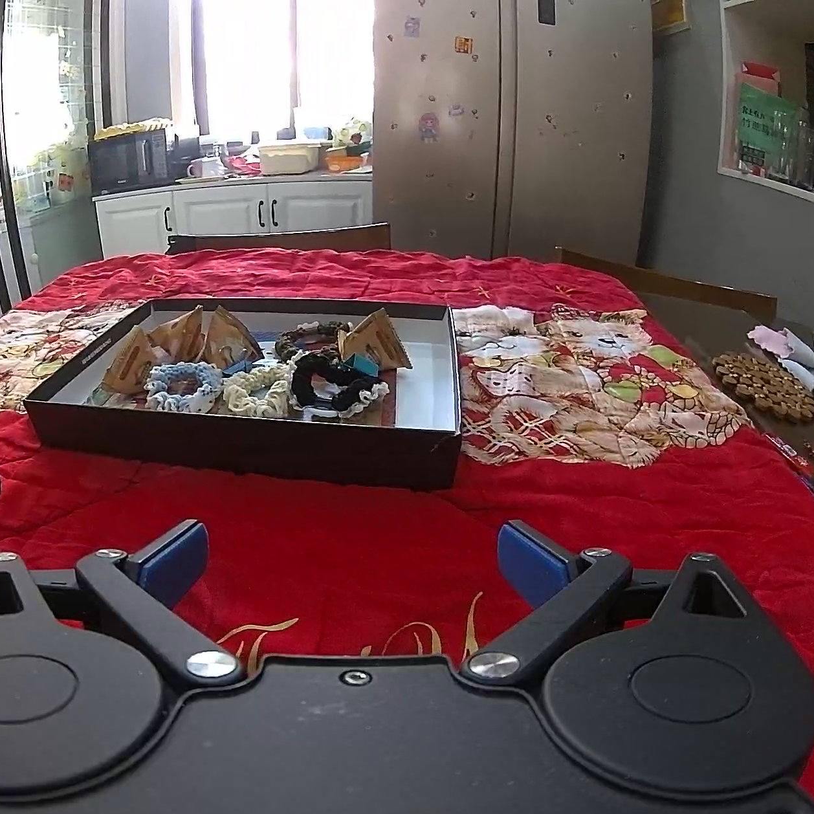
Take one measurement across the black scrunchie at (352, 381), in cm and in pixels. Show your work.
Actual size ≈ 4.9 cm
Opposite edges: (294, 372), (358, 399)
Size in the image = √((358 - 294)² + (399 - 372)²) = 69 px
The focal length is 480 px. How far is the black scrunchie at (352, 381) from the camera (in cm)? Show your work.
Distance = focal length × actual size / size in the image = 480 × 4.9 / 69 = 34.1 cm
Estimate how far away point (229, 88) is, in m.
2.00
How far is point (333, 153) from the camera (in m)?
1.85
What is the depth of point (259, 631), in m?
0.20
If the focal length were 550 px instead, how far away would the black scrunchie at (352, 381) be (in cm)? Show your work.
Distance = focal length × actual size / size in the image = 550 × 4.9 / 69 = 39.1 cm
